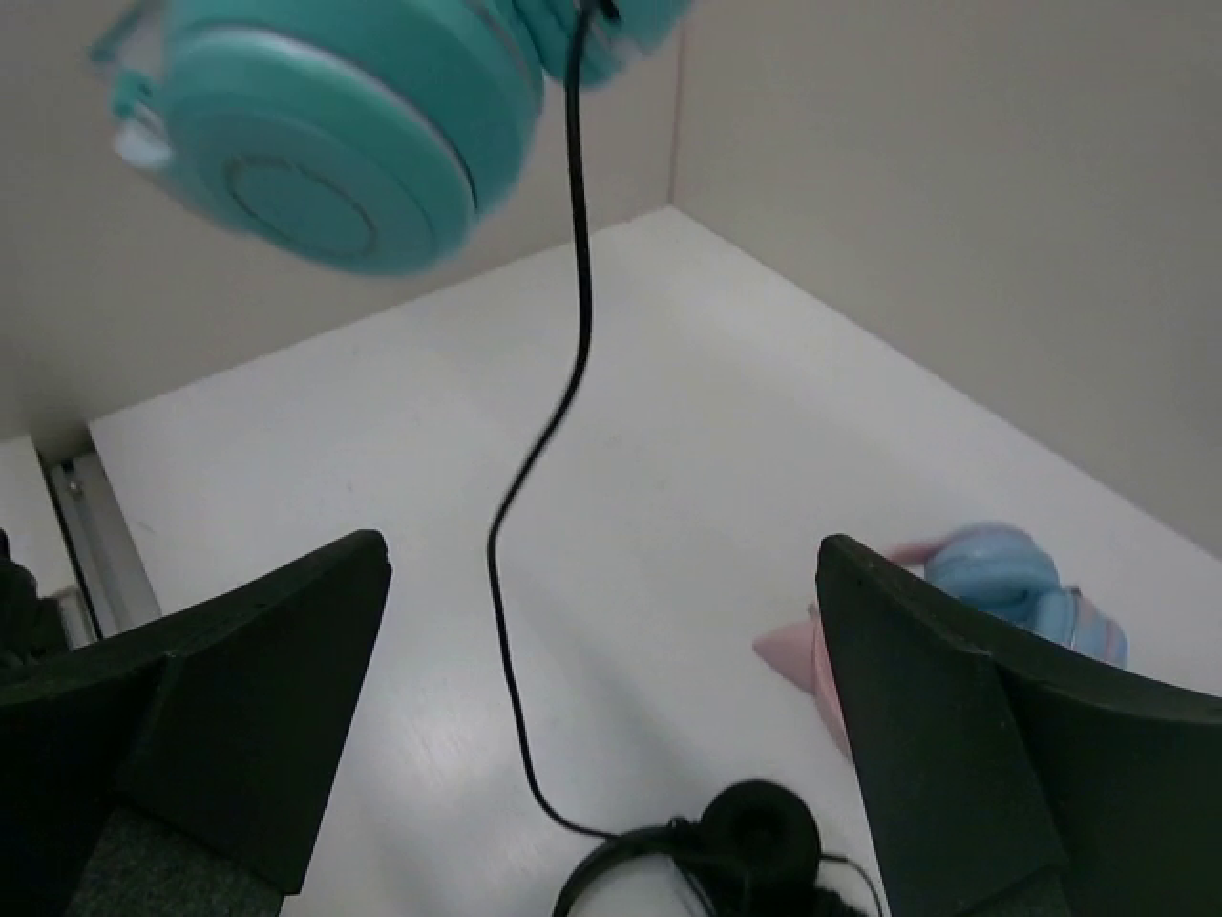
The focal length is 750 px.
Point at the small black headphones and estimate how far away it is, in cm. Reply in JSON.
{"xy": [749, 858], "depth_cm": 39.6}
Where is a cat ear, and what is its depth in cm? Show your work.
Position in the image: (787, 648)
Opposite edges: (758, 654), (812, 656)
Apparent size = √((812 - 758)² + (656 - 654)²) = 54 px
True size ≈ 3.8 cm
Distance from the camera = focal length · true size / apparent size = 750 · 3.8 / 54 = 52.8 cm
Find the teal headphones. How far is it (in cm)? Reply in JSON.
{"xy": [350, 132], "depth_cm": 14.7}
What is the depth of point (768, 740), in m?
0.490
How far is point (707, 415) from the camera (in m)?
0.702
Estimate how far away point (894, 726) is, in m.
0.106
